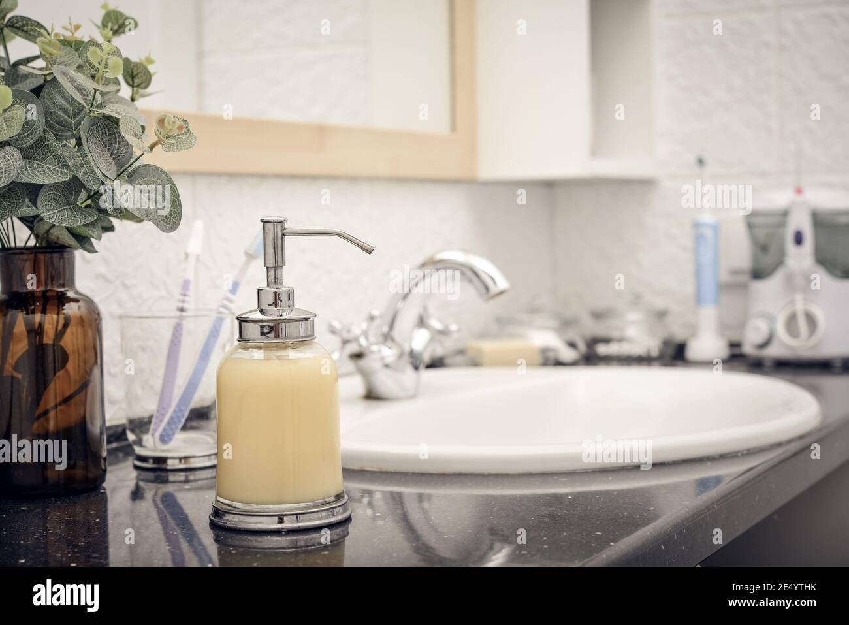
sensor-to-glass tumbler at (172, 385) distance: 1.1 meters
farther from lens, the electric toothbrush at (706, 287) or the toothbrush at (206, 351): the electric toothbrush
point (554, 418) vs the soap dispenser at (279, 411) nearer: the soap dispenser at (279, 411)
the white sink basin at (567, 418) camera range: 1.5 meters
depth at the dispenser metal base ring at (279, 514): 0.9 meters
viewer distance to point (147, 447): 1.1 meters
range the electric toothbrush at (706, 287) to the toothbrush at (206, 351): 0.7 meters
